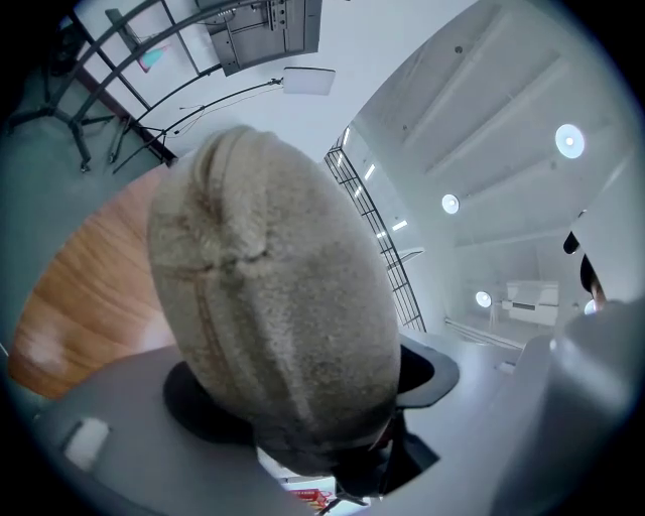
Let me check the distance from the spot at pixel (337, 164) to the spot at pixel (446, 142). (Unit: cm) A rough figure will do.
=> 376 cm.
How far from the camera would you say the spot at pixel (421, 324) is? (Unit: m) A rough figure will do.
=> 4.43 m.
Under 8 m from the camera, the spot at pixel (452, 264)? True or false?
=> True.
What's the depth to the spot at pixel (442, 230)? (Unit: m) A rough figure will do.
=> 4.46 m.
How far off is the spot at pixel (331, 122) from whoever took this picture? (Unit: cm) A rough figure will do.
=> 171 cm.
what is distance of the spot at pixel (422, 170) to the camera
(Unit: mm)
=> 4345 mm.
